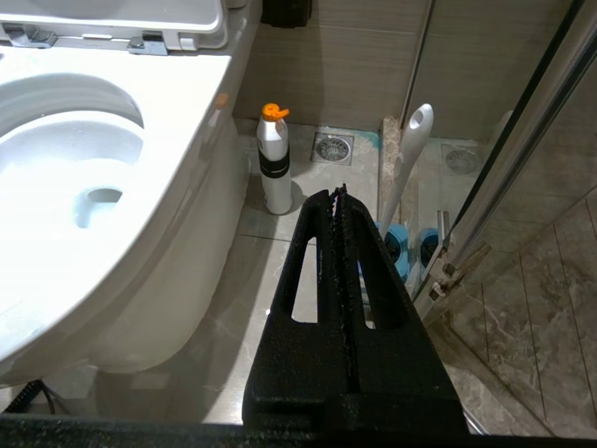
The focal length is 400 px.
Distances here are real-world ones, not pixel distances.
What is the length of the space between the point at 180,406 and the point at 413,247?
471 mm

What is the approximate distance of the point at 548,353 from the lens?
681 millimetres

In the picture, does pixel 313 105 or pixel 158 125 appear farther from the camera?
pixel 313 105

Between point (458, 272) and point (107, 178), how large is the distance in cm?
52.7

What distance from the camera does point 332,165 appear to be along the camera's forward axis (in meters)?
0.941

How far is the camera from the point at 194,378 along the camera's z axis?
2.285ft

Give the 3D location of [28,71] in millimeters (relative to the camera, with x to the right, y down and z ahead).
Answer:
(-363, -205, 522)

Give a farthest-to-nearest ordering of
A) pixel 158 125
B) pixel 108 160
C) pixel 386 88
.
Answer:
pixel 386 88 → pixel 108 160 → pixel 158 125

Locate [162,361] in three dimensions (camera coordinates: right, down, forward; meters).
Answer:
(-0.242, 0.243, 0.698)

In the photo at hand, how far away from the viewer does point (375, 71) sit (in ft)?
2.825

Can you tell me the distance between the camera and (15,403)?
2.181ft

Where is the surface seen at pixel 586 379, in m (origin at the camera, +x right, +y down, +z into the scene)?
(0.483, 0.260, 0.665)

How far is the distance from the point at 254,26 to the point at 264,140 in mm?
182

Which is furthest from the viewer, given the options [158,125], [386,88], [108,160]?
[386,88]

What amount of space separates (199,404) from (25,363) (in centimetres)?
38.7

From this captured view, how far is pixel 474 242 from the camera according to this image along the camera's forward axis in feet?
1.254

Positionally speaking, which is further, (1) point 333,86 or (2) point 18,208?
(1) point 333,86

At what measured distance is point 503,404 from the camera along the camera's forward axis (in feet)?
2.064

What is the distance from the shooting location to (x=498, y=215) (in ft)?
1.140

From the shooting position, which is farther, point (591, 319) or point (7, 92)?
point (591, 319)

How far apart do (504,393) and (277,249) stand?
47.6 cm

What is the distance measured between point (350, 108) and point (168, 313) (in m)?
0.620

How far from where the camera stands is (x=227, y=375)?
698 millimetres
